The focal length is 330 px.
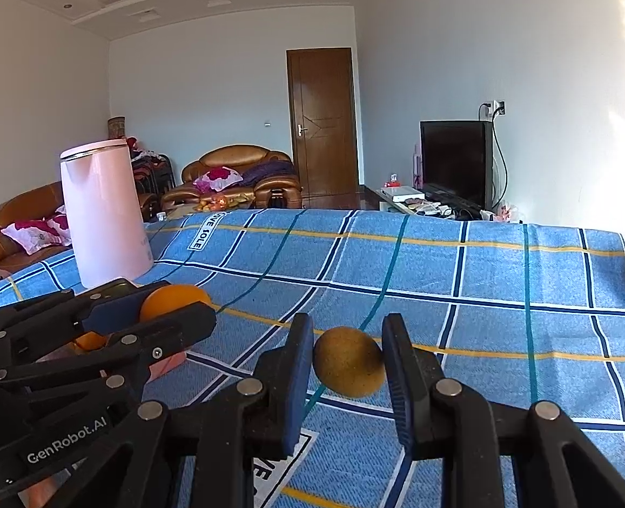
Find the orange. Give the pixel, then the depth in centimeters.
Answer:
(174,301), 15.5 centimeters

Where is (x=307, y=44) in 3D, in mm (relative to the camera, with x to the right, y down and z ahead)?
(-126, -2785, 3812)

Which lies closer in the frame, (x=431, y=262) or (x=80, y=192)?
(x=431, y=262)

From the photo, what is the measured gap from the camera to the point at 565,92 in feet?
2.949

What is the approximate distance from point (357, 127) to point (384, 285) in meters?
4.353

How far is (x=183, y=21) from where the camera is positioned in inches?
136.79

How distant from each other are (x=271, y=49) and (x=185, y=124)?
1.511 metres

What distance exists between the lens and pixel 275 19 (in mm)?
3628

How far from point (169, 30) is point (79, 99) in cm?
154.5

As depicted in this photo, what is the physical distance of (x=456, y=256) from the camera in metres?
0.353

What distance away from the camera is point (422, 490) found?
5.57 inches

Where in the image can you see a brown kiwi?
(349,369)

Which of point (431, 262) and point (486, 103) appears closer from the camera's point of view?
point (431, 262)

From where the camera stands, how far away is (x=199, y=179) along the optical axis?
348.2 cm

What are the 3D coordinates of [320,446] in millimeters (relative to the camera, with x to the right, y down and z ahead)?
(2, 122, 185)

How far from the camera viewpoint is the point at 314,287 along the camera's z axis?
1.251ft

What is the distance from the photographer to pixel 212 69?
3.760 metres

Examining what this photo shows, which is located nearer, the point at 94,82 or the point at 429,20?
the point at 429,20

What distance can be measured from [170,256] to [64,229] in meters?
2.323
